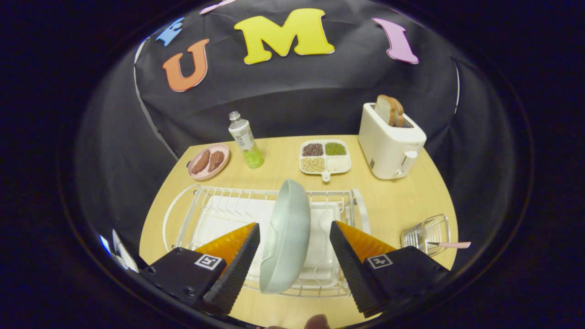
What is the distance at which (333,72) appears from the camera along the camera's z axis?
39.7cm

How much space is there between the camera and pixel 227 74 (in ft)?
1.319

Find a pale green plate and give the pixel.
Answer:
(288, 238)

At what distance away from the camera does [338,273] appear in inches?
8.15

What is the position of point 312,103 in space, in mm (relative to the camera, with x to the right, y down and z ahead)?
(59, -283, 509)

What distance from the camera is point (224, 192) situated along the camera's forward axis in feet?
1.348

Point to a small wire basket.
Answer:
(425, 234)

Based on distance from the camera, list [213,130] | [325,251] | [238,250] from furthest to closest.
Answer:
[213,130] → [325,251] → [238,250]

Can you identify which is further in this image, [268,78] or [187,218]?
[268,78]

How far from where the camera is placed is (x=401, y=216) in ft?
0.907

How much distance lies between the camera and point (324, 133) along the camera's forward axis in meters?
0.616

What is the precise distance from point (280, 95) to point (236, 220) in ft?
1.664

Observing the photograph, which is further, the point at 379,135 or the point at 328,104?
the point at 328,104

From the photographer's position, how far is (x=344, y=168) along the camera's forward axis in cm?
42.4

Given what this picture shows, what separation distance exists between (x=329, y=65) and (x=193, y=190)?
71.8cm

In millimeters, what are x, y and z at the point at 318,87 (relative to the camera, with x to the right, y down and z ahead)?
(79, -335, 453)

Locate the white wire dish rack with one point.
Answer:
(214,201)

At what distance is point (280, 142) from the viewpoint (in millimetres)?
594

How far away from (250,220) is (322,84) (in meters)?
0.547

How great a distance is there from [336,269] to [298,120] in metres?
0.587
